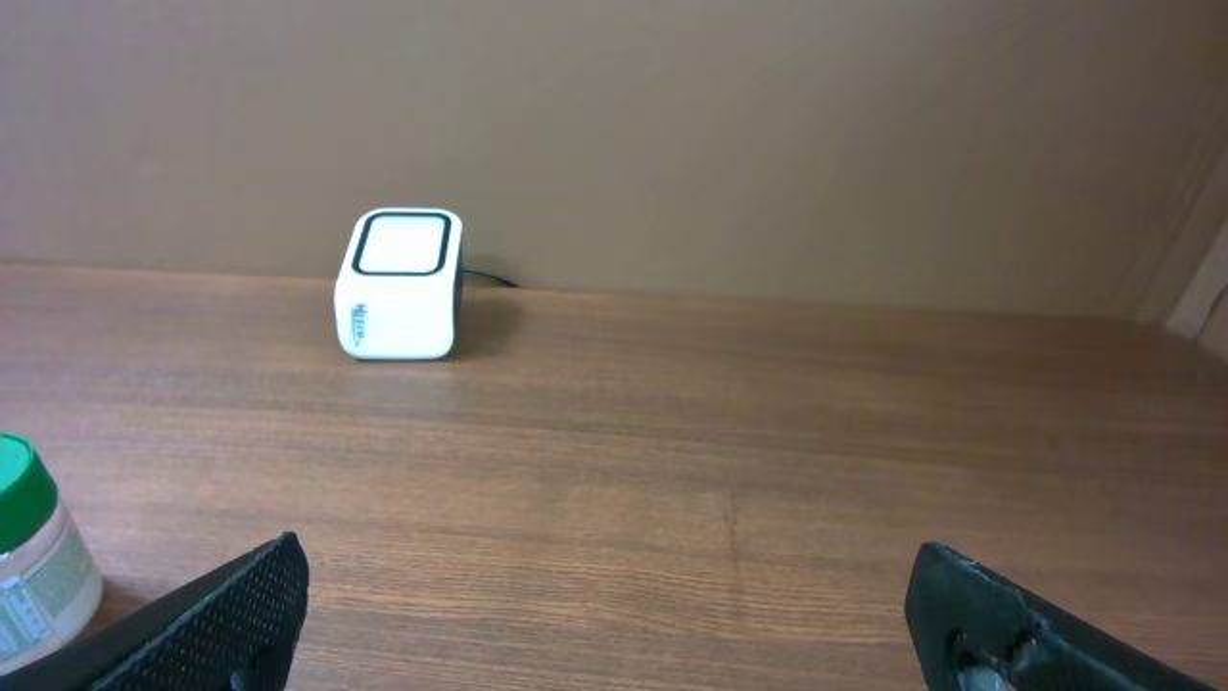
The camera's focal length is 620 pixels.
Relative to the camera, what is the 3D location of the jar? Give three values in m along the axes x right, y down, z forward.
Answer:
(-0.215, 0.088, 0.237)
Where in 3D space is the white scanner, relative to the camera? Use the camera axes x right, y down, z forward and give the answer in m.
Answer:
(-0.162, -0.049, 0.480)
